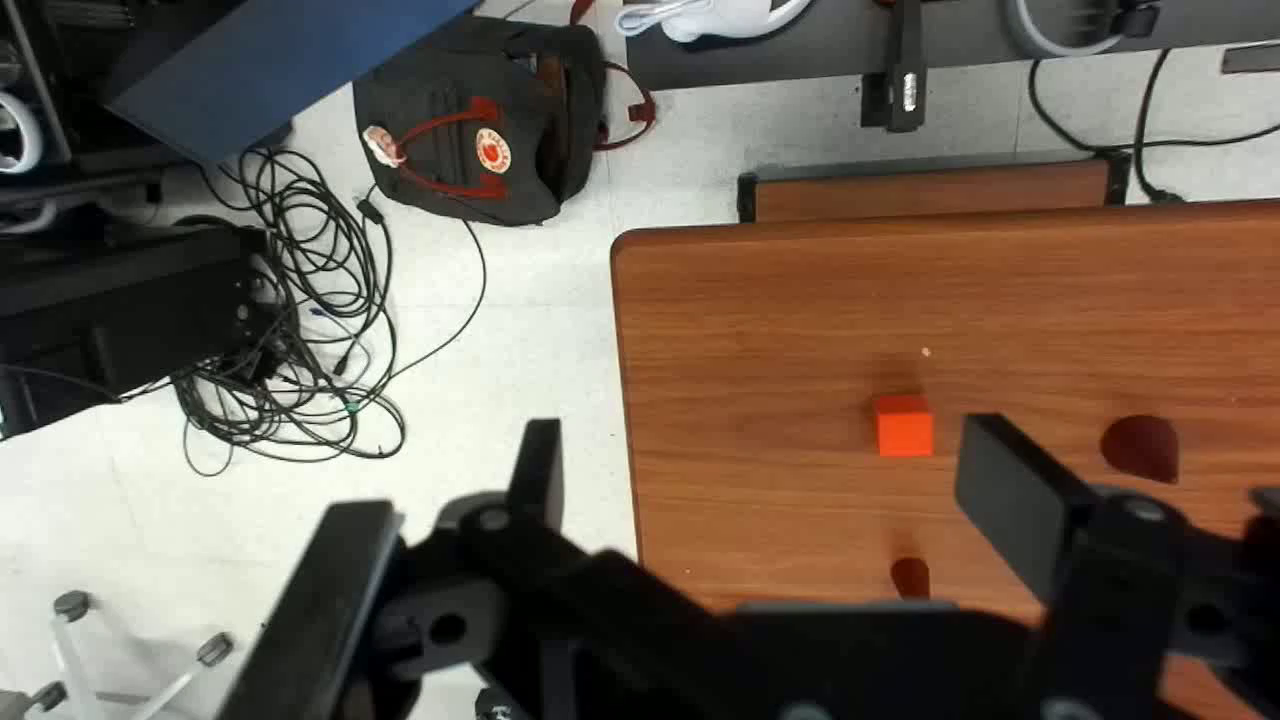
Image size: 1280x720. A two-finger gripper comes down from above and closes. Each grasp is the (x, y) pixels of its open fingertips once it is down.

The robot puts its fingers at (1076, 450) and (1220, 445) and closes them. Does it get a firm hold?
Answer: Yes

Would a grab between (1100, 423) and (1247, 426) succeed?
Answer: No

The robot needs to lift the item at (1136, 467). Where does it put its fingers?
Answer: [[1100, 428], [1190, 468]]

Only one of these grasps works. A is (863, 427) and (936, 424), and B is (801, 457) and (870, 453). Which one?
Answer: A

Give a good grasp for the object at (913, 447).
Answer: [[856, 418], [943, 416]]

